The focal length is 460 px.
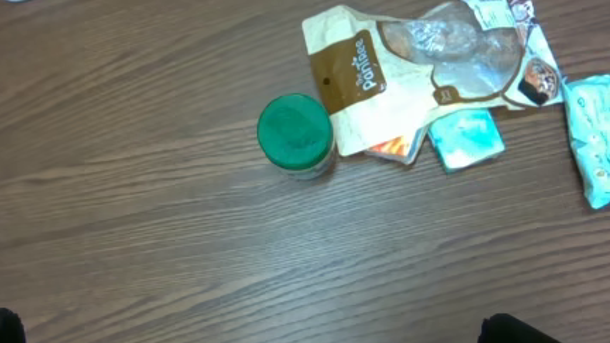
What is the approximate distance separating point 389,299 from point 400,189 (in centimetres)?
10.7

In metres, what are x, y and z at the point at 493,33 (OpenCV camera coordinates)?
(0.176, -0.130, 0.446)

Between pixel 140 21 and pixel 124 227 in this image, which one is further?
pixel 140 21

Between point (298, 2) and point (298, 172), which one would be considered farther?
point (298, 2)

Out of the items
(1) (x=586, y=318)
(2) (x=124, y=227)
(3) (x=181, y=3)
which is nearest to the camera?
(1) (x=586, y=318)

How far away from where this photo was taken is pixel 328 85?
45.9 centimetres

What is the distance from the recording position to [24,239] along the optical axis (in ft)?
1.640

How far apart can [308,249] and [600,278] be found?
261 mm

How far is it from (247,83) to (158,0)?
15.8 cm

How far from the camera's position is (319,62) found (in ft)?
1.530

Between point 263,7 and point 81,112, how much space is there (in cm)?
24.6

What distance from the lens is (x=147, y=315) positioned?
1.541 feet

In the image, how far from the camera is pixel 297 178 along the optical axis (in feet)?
1.535

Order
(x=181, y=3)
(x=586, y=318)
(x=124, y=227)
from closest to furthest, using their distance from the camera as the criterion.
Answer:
1. (x=586, y=318)
2. (x=124, y=227)
3. (x=181, y=3)

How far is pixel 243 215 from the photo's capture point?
476 mm

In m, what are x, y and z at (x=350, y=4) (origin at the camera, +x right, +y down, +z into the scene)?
(0.049, -0.181, 0.502)

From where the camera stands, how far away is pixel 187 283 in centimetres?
47.1

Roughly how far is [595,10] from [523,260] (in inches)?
10.08

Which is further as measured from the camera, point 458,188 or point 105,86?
point 105,86

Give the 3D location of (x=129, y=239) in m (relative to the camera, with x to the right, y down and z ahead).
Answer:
(-0.193, 0.074, 0.486)

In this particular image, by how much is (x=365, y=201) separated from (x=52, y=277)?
353 millimetres

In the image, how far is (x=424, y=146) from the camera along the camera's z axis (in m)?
0.468

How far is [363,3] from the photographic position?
1.644 ft
